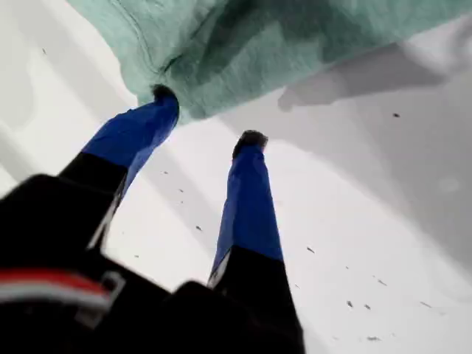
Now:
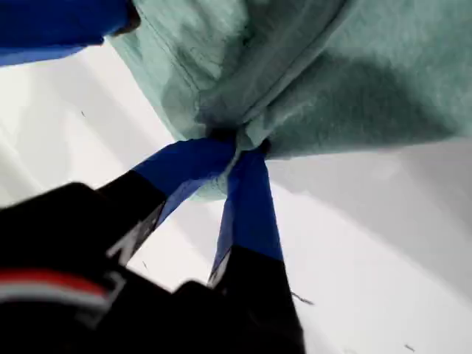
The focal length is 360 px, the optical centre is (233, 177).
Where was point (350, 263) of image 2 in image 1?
[300, 221]
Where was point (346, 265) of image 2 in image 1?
[297, 223]
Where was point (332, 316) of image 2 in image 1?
[287, 272]
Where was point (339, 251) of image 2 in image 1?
[291, 210]
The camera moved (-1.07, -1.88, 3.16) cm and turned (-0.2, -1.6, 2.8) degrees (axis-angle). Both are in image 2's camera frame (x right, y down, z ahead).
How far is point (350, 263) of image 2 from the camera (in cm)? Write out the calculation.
In image 1: (300, 221)
Lens distortion: small
Corrected for the turn = (300, 221) rotated by (0.2, 1.6, -2.8) degrees = (312, 216)
Parallax in y = 216 - 263 = -47 px
Pixels from centre = 216 - 177 = 39 px
Depth = (focal length * move down - pixels from centre * move ahead) / parallax = (360 * (-1.88) - 39 * 3.16) / (-47) = (-676.8 - 123.24) / (-47) = -800.04 / (-47) = 17.0 cm
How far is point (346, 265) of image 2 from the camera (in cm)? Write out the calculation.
In image 1: (297, 223)
Lens distortion: small
Corrected for the turn = (297, 223) rotated by (0.2, 1.6, -2.8) degrees = (310, 219)
Parallax in y = 219 - 265 = -46 px
Pixels from centre = 219 - 177 = 42 px
Depth = (focal length * move down - pixels from centre * move ahead) / parallax = (360 * (-1.88) - 42 * 3.16) / (-46) = (-676.8 - 132.72) / (-46) = -809.52 / (-46) = 17.6 cm
